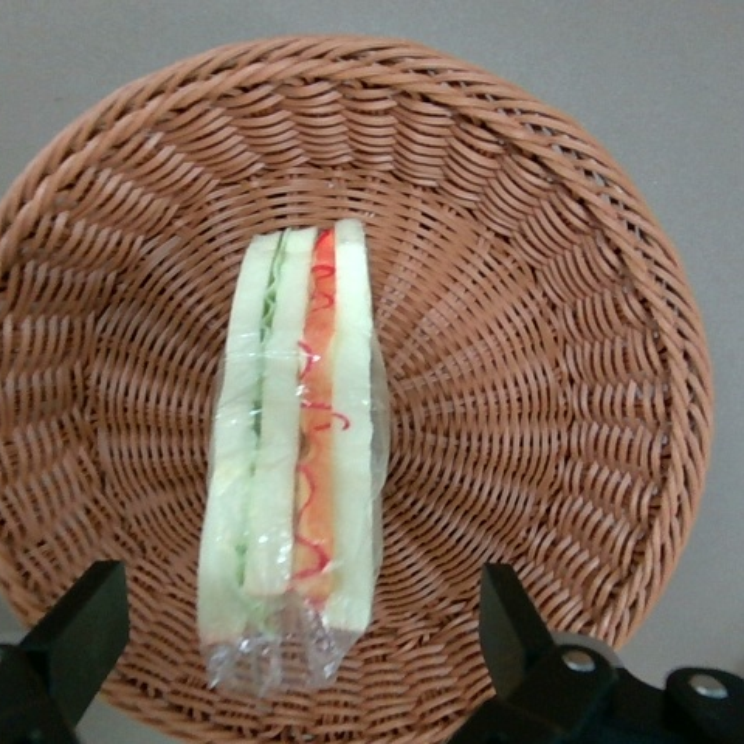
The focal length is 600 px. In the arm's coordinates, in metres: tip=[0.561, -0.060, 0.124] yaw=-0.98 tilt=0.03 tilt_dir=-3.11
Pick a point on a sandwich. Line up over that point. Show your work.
Sandwich: at (295, 465)
Spot straight below the gripper: (308, 572)
Error right in the image ~ -0.005 m
Error up in the image ~ 0.024 m
Image right, in the arm's axes = (cos(yaw), sin(yaw)) = (cos(-0.98), sin(-0.98)) = (0.557, -0.830)
Image up, in the arm's axes = (-sin(yaw), cos(yaw)) = (0.830, 0.557)
Move = error right * image right + error up * image up = -0.005 * (0.557, -0.830) + 0.024 * (0.830, 0.557) = (0.017, 0.018) m
Goal = tip + move = (0.561, -0.060) + (0.017, 0.018) = (0.578, -0.042) m
Length of the move = sqrt(0.017**2 + 0.018**2) = 0.025 m
Lined up before moving (within 0.02 m)? 0.025 >= 0.02, so no
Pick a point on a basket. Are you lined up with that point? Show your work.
Basket: at (551, 279)
Spot straight below the gripper: (308, 572)
Error right in the image ~ 0.093 m
Error up in the image ~ 0.075 m
Image right, in the arm's axes = (cos(yaw), sin(yaw)) = (cos(-0.98), sin(-0.98)) = (0.557, -0.830)
Image up, in the arm's axes = (-sin(yaw), cos(yaw)) = (0.830, 0.557)
Move = error right * image right + error up * image up = 0.093 * (0.557, -0.830) + 0.075 * (0.830, 0.557) = (0.114, -0.035) m
Goal = tip + move = (0.561, -0.060) + (0.114, -0.035) = (0.675, -0.095) m
Length of the move = sqrt(0.114**2 + (-0.035)**2) = 0.119 m
Lined up (within 0.02 m)? 0.119 >= 0.02, so no
